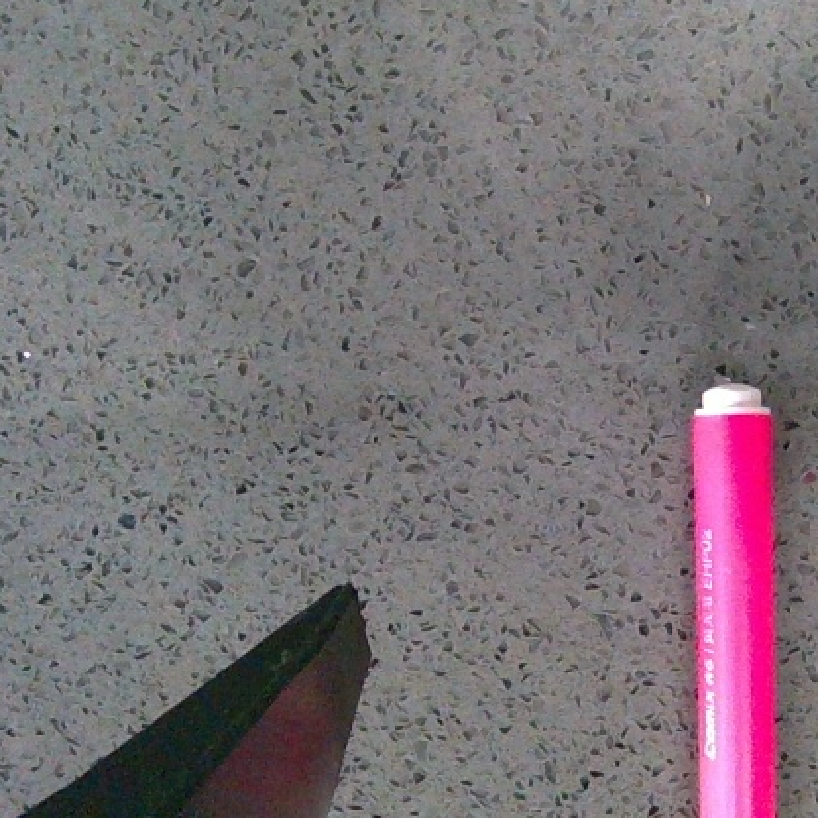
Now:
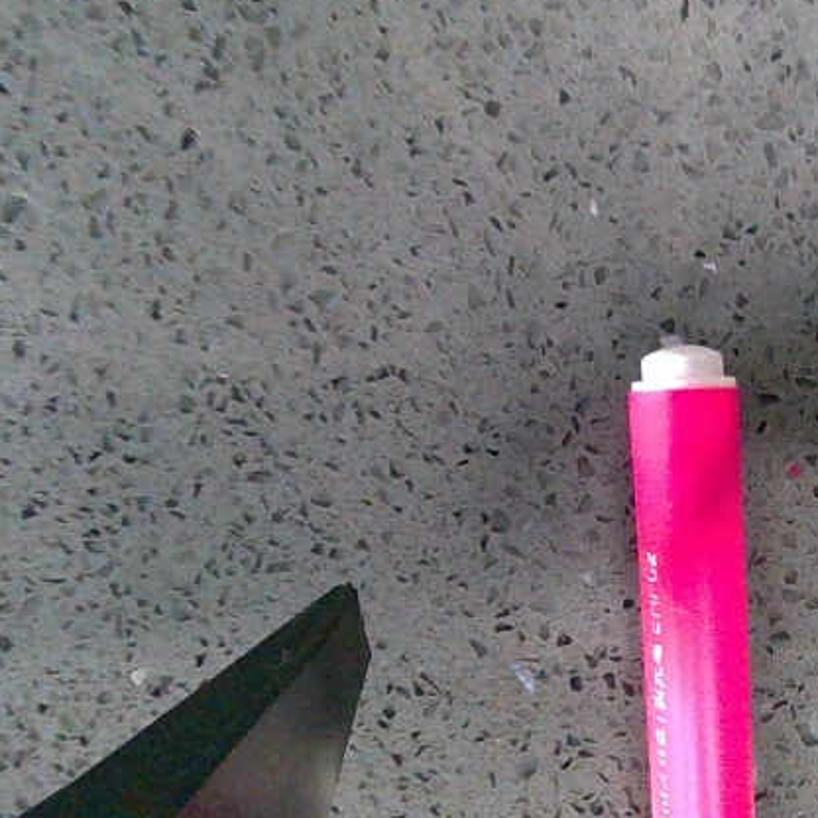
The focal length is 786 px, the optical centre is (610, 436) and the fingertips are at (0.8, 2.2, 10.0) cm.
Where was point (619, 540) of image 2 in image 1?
[680, 524]
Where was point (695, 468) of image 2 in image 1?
[740, 473]
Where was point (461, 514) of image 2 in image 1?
[564, 501]
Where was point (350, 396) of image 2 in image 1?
[486, 412]
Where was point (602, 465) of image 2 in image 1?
[669, 468]
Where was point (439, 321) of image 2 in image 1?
[554, 360]
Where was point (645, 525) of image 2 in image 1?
[701, 514]
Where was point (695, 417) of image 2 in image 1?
[740, 434]
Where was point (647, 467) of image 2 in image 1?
[705, 469]
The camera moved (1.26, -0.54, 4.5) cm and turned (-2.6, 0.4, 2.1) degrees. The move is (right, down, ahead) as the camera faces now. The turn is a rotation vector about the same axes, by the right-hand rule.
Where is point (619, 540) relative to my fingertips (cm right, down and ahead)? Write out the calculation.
Same point in image 1: (680, 524)
Lens distortion: small
Corrected for the turn = (680, 524) rotated by (2.6, -0.4, -2.1) degrees = (677, 486)
Parallax in x = 677 − 619 = 58 px
Pixels from centre = 677 − 610 = 67 px
Depth = (focal length × move right − pixels from centre × move ahead) ÷ parallax = (786 × 1.26 − 67 × 4.5) ÷ 58 = (990.36 − 301.5) ÷ 58 = 688.86 ÷ 58 = 11.9 cm
Right of the camera = (x − centre x) × depth ÷ focal length = (619 − 610) × 11.9 ÷ 786 = 0.1 cm
Down from the camera = (y − centre y) × depth ÷ focal length = (540 − 436) × 11.9 ÷ 786 = 1.6 cm
Offset = (right, down, depth) − fingertips = (0.1, 1.6, 11.9) − (0.8, 2.2, 10.0) = (-0.7, -0.6, 1.9) cm
If I closed now, would that point be between the fingertips? no
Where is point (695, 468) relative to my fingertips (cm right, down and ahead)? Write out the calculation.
Same point in image 1: (740, 473)
Lens distortion: small
Corrected for the turn = (740, 473) rotated by (2.6, -0.4, -2.1) degrees = (735, 433)
Parallax in x = 735 − 695 = 40 px
Pixels from centre = 735 − 610 = 125 px
Depth = (focal length × move right − pixels from centre × move ahead) ÷ parallax = (786 × 1.26 − 125 × 4.5) ÷ 40 = (990.36 − 562.5) ÷ 40 = 427.86 ÷ 40 = 10.7 cm
Right of the camera = (x − centre x) × depth ÷ focal length = (695 − 610) × 10.7 ÷ 786 = 1.2 cm
Down from the camera = (y − centre y) × depth ÷ focal length = (468 − 436) × 10.7 ÷ 786 = 0.4 cm
Offset = (right, down, depth) − fingertips = (1.2, 0.4, 10.7) − (0.8, 2.2, 10.0) = (0.4, -1.8, 0.7) cm
If I closed now, would that point be between the fingertips? maybe
